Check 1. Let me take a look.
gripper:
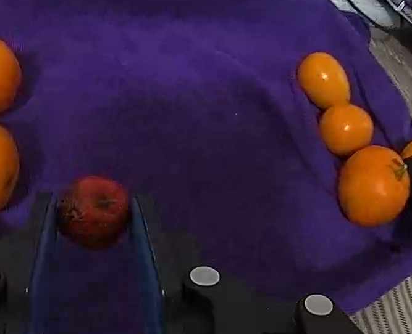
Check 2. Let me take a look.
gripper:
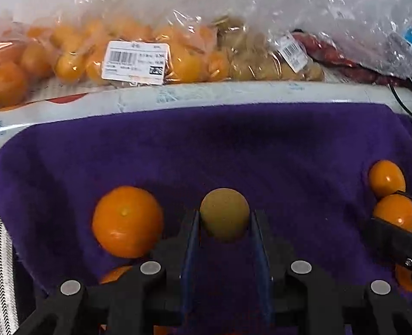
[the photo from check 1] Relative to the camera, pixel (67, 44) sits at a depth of 7.6 in.
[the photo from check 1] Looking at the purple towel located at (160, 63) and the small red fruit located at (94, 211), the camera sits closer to the small red fruit.
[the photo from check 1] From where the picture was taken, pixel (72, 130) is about 6.7 in away.
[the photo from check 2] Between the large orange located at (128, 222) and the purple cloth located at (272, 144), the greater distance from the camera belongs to the purple cloth.
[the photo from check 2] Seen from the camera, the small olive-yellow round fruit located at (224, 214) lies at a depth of 4.7 in.
